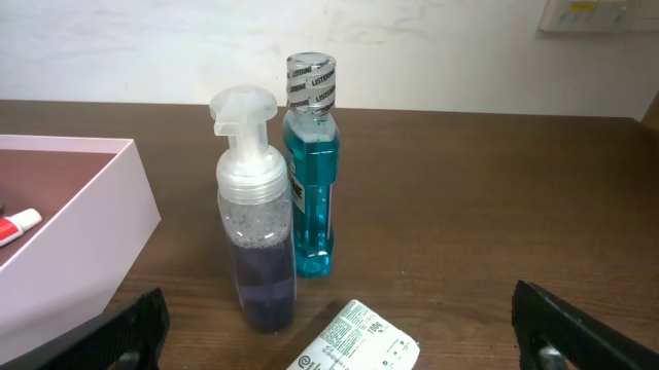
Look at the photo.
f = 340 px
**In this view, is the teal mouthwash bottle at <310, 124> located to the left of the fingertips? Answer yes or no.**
yes

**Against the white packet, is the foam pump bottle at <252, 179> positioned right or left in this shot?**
left

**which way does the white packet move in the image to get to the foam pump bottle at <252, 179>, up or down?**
up

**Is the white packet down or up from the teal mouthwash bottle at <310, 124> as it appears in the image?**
down

